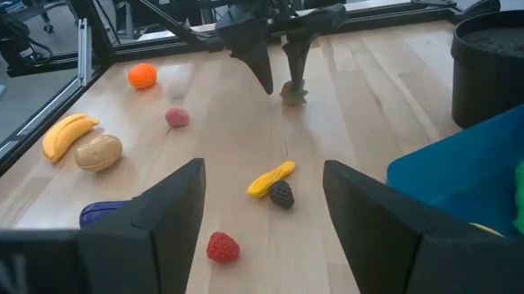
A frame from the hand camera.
Question: Sideways and up-down adjustment to point the claw at the tupperware at pixel <469, 184>?
Answer: 19.8 centimetres right; 7.9 centimetres down

Question: Tell me the along-axis distance from the gripper's tips to the tupperware at pixel <469, 184>.
Answer: 12.9 centimetres

